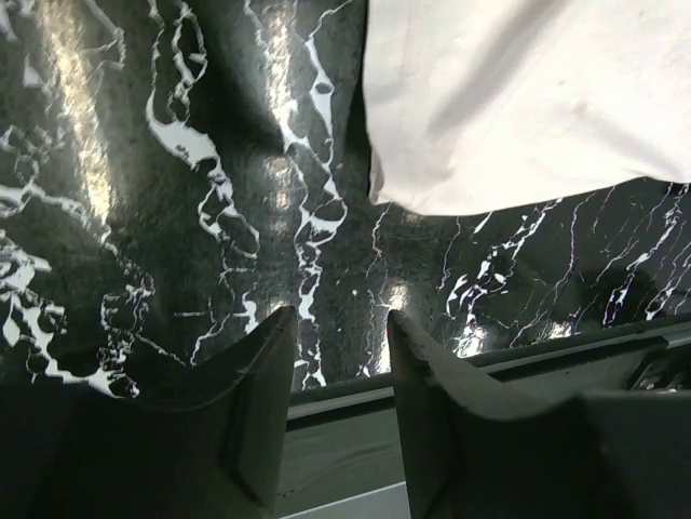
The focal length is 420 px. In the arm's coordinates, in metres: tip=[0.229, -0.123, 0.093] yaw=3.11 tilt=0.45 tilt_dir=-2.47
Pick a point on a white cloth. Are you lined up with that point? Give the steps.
White cloth: pixel (504, 103)
Spot straight below the gripper: (286, 215)
Offset right in the image ≈ 0.112 m
Offset up in the image ≈ 0.052 m
Image right, in the arm's axes = (cos(yaw), sin(yaw)) = (cos(3.11), sin(3.11)) = (-1.000, 0.032)
Image up, in the arm's axes = (-sin(yaw), cos(yaw)) = (-0.032, -1.000)
Move = offset right * image right + offset up * image up = 0.112 * (-1.000, 0.032) + 0.052 * (-0.032, -1.000) = (-0.114, -0.048) m
Target = tip + move = (0.229, -0.123) + (-0.114, -0.048) = (0.115, -0.171) m
Distance to move = sqrt((-0.114)^2 + (-0.048)^2) = 0.124 m
Lined up (within 0.02 m)? 0.124 >= 0.02, so no
